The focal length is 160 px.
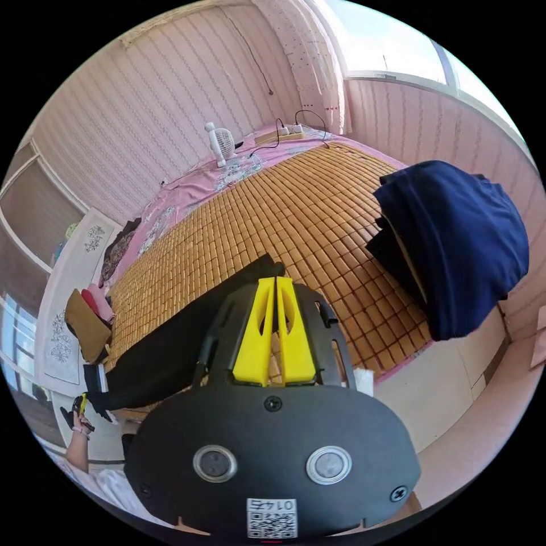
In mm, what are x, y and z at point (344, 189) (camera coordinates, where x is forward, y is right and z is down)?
(413, 211, -271)

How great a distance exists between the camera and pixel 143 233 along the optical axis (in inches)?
35.60

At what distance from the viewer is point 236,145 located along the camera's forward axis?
99.9 cm

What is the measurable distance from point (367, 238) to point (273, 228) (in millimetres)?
243

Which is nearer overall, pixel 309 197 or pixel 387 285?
pixel 387 285

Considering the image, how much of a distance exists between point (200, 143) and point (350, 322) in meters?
1.90

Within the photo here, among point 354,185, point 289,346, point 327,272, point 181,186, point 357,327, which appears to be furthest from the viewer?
point 181,186

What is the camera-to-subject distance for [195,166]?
1.18 meters

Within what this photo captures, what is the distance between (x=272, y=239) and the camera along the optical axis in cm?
40.9

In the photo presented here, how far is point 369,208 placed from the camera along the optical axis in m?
0.35

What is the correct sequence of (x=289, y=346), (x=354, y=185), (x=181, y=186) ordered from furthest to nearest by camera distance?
1. (x=181, y=186)
2. (x=354, y=185)
3. (x=289, y=346)

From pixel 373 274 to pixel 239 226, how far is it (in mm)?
403

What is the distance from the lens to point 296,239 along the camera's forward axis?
38.1 centimetres

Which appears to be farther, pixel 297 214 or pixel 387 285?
pixel 297 214

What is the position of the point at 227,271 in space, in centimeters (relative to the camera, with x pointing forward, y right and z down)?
(41.4, -12.5, -2.0)

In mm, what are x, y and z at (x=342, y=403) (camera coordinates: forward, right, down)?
(42, 23, 42)

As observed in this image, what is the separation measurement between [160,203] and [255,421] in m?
1.56

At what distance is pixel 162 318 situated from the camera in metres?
0.44

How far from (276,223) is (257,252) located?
104 millimetres

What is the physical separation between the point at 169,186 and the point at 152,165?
1.195 feet

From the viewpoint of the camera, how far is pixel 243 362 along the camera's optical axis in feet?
0.20

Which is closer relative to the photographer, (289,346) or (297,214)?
(289,346)

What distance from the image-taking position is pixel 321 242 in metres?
0.35
